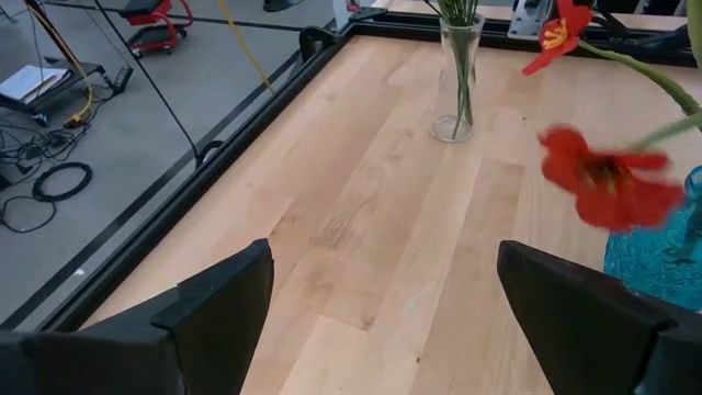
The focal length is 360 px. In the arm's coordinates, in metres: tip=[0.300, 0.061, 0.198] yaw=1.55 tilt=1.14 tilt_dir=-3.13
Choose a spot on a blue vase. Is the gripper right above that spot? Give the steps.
Blue vase: at (654, 256)
Going straight down, the gripper lands: below the picture
Error right in the picture ≈ 0.183 m
Error up in the picture ≈ 0.077 m
Picture right, in the arm's axes = (cos(yaw), sin(yaw)) = (cos(1.55), sin(1.55)) = (0.021, 1.000)
Picture up, in the arm's axes = (-sin(yaw), cos(yaw)) = (-1.000, 0.021)
Move = error right × picture right + error up × picture up = 0.183 × (0.021, 1.000) + 0.077 × (-1.000, 0.021) = (-0.073, 0.185) m
Goal = tip + move = (0.300, 0.061) + (-0.073, 0.185) = (0.227, 0.246) m
Length of the move = √((-0.073)² + 0.185²) = 0.199 m
Lined up (within 0.02 m)? 0.199 ≥ 0.02, so no
